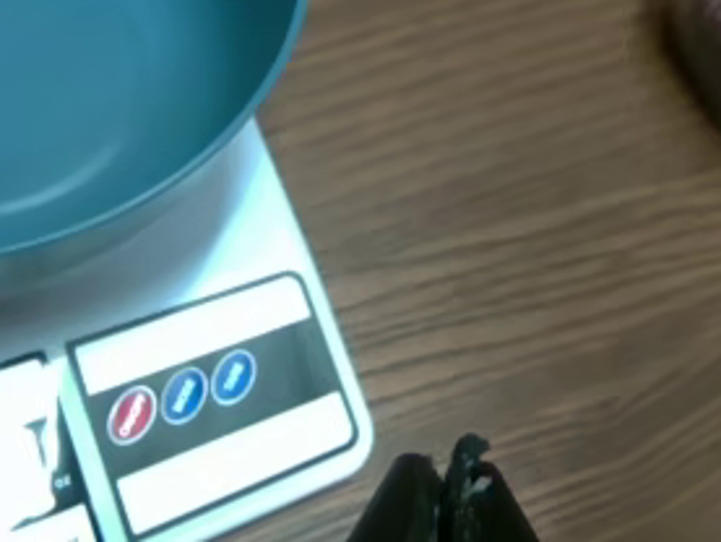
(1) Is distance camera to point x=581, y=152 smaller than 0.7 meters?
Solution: Yes.
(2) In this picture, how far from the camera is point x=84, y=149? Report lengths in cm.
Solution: That's 24.7 centimeters.
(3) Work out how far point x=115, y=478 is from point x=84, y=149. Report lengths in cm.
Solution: I'd say 9.0 centimeters.
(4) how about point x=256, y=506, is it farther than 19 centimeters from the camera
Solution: Yes.
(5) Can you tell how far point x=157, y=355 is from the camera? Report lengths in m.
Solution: About 0.245 meters from the camera.
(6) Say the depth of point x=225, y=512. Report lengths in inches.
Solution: 9.5 inches or so.
